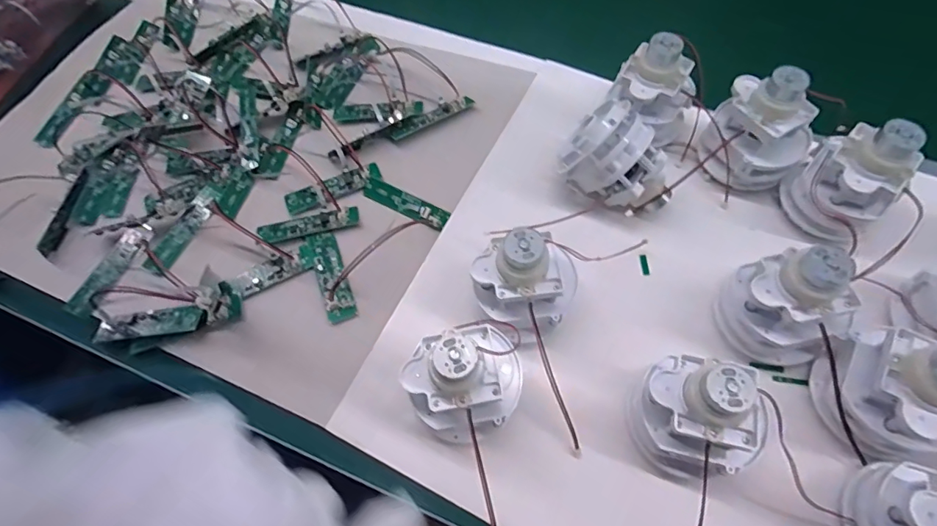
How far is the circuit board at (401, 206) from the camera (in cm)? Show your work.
Edges: (365, 184), (446, 222)
Physical span ≈ 7.3 cm
Apparent span = √((446 - 365)² + (222 - 184)²) = 89 px
Focal length ≈ 480 px
Depth = focal length × physical span / apparent span = 480 × 7.3 / 89 = 39.4 cm
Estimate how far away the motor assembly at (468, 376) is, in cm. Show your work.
Edges: (399, 381), (523, 381)
Physical span ≈ 7.3 cm
Apparent span = 523 - 399 = 124 px
Depth = focal length × physical span / apparent span = 480 × 7.3 / 124 = 28.3 cm
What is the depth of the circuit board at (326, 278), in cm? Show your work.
Edges: (319, 234), (345, 321)
Physical span ≈ 6.9 cm
Apparent span = √((345 - 319)² + (321 - 234)²) = 91 px
Depth = focal length × physical span / apparent span = 480 × 6.9 / 91 = 36.4 cm
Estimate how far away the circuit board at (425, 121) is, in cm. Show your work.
Edges: (386, 137), (471, 98)
Physical span ≈ 8.3 cm
Apparent span = √((471 - 386)² + (137 - 98)²) = 94 px
Depth = focal length × physical span / apparent span = 480 × 8.3 / 94 = 42.4 cm
